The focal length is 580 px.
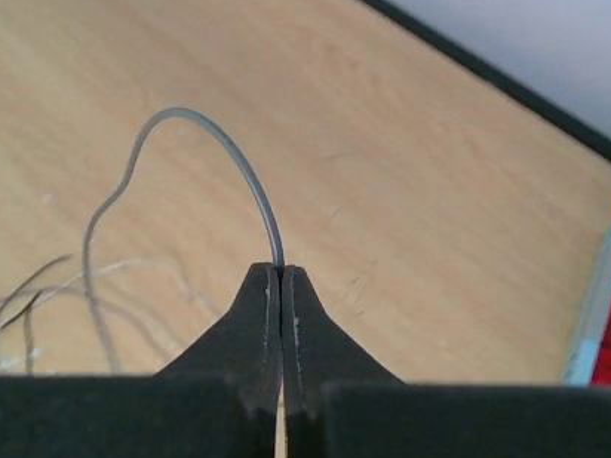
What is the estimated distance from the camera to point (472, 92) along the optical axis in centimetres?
59.4

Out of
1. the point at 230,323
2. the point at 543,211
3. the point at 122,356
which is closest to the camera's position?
the point at 230,323

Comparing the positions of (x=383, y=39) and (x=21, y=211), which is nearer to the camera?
(x=21, y=211)

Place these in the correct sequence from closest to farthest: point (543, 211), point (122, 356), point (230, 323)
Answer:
point (230, 323) < point (122, 356) < point (543, 211)

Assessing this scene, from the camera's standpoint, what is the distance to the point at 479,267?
526 mm

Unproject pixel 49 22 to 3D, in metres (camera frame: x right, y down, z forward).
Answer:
(-0.295, -0.238, 0.657)

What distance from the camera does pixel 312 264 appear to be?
0.534 metres

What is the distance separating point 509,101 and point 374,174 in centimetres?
16.1

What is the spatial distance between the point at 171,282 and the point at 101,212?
0.103 m

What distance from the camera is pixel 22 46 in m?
0.646

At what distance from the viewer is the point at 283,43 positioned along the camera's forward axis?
0.630 metres

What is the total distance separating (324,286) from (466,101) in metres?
0.243

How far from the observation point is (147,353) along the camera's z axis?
0.510 m

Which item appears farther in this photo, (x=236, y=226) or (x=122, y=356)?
(x=236, y=226)

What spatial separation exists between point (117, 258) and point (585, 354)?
40.0cm

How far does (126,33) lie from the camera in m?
0.646

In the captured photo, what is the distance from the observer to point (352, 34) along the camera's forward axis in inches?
24.80

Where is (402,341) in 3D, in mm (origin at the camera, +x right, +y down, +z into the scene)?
(83, 97, 505)

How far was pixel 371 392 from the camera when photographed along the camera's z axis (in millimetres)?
33

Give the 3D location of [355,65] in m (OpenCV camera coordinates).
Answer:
(0.053, -0.174, 0.614)

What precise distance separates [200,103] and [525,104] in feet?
1.107

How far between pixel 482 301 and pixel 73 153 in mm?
424

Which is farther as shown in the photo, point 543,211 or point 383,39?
point 383,39
